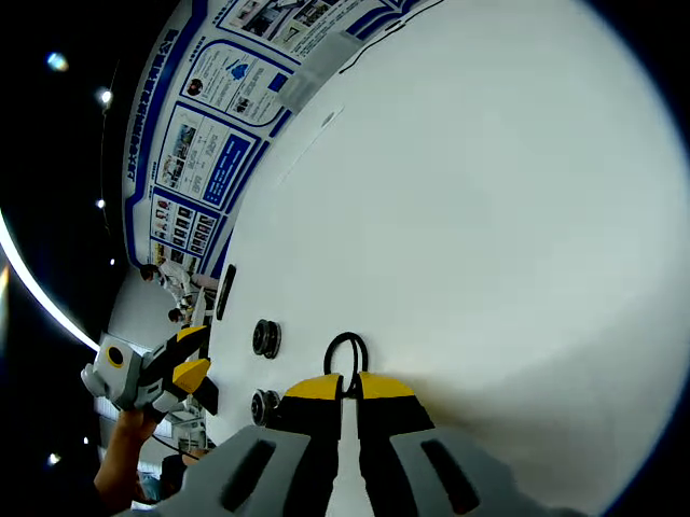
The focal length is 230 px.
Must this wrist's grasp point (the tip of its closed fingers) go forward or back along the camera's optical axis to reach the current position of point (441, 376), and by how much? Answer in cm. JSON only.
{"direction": "back", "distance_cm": 3.1}

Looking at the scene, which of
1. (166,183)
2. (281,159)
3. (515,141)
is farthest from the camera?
(166,183)

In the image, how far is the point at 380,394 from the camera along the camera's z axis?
0.083 m

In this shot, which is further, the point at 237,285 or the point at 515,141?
the point at 237,285

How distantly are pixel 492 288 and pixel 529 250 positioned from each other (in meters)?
0.026

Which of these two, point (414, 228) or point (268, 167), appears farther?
point (268, 167)

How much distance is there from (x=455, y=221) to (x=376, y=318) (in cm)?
7.6

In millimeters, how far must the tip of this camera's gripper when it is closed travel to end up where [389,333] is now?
30

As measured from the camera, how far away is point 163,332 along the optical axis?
2916mm

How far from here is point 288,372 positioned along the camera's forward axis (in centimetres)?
19.9

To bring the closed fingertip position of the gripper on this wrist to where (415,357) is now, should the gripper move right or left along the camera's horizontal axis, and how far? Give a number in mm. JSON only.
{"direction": "right", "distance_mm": 31}

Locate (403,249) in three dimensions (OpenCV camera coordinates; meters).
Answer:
(0.034, -0.011, 0.142)

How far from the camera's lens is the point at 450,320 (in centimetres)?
10.2

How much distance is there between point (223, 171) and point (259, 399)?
2.615 metres

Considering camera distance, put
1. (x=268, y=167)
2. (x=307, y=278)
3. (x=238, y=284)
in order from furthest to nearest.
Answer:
(x=268, y=167) > (x=238, y=284) > (x=307, y=278)

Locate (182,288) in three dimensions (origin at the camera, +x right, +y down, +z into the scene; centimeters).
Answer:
(-176.1, 22.6, 194.2)

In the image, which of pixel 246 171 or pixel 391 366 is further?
pixel 246 171

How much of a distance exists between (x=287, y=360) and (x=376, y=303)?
12.2 centimetres

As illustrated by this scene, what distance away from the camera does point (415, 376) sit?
105 mm

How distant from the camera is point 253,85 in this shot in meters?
1.423

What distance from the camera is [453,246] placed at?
11.4 cm

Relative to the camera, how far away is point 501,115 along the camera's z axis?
0.338 ft

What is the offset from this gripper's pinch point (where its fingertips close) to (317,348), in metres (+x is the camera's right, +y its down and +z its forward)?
(-0.030, 0.005, 0.051)

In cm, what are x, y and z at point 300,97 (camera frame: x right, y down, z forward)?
(-21.9, -75.4, 79.5)

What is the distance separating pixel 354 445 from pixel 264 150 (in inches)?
98.41

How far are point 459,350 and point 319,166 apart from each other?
1.032ft

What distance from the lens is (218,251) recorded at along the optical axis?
3.123 m
